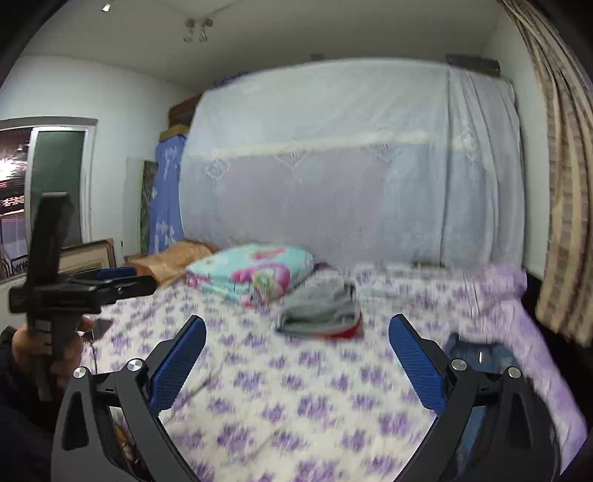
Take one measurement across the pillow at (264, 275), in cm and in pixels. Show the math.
Physical size ≈ 56.3 cm
Opposite edges: (186, 275), (308, 275)
Apparent size = 308 - 186 = 122 px
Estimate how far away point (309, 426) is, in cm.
33.3
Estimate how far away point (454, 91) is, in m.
0.69
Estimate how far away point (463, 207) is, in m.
0.75
